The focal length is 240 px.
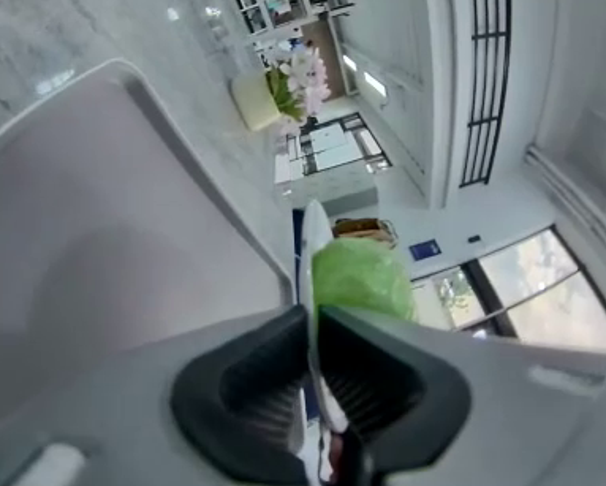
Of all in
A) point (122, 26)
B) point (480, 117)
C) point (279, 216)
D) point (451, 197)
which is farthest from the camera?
point (451, 197)

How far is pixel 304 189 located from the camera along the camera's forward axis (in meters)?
4.530

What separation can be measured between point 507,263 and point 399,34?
4123mm

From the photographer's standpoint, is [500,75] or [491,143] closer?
[500,75]

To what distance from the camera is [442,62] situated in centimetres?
202.4

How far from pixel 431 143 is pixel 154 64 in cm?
368.7

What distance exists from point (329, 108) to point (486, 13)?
460.3cm

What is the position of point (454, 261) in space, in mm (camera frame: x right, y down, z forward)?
(2315, 369, 3362)

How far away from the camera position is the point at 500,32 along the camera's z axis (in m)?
1.744

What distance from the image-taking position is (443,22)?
1.650 m

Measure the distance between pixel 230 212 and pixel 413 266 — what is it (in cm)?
372.6

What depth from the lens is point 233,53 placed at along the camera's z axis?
46.6 cm

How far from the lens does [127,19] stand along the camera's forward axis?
0.144m

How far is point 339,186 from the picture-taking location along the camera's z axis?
170.37 inches

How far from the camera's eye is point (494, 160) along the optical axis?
3.444 meters

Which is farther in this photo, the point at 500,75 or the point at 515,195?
the point at 515,195

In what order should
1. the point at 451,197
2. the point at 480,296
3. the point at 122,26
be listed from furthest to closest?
the point at 451,197, the point at 480,296, the point at 122,26

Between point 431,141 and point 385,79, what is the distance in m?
1.942

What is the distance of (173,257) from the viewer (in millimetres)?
184

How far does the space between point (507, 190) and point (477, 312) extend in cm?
235.3

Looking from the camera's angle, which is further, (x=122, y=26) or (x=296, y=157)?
(x=296, y=157)

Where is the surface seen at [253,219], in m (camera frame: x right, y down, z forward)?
(-0.083, -0.039, 0.399)

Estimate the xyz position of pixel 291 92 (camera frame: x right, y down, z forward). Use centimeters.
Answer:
(-2.3, -29.3, 40.7)
